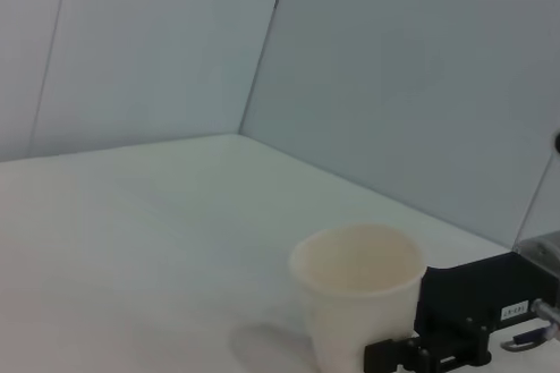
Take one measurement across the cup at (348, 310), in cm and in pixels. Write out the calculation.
True size ≈ 7.1 cm
Edge pixels: (305, 323), (418, 291)
Size in the image = √((418 − 305)² + (323 − 291)²) = 117 px
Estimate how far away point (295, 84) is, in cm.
94.0
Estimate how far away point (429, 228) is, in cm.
83.3
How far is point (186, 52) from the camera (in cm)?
79.6
